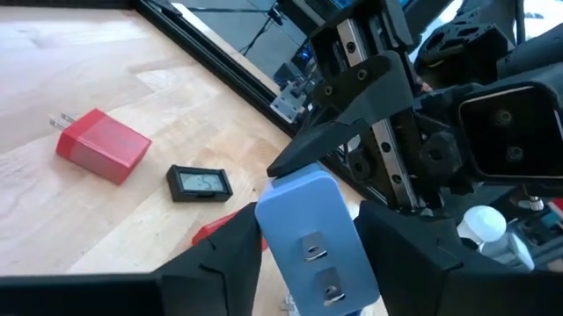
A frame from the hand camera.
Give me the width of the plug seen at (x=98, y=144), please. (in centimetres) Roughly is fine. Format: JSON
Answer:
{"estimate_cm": 5}
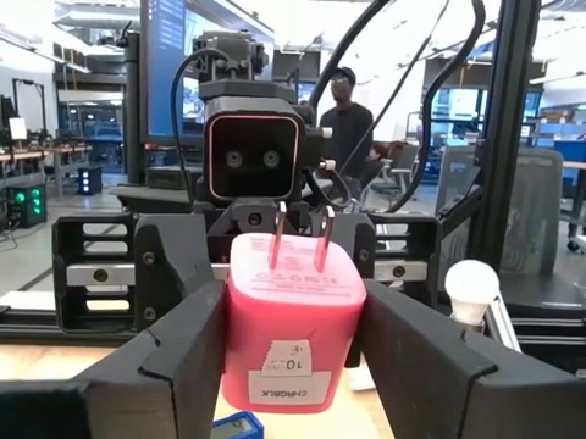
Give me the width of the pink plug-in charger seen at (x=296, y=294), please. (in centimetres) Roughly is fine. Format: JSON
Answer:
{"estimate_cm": 3}
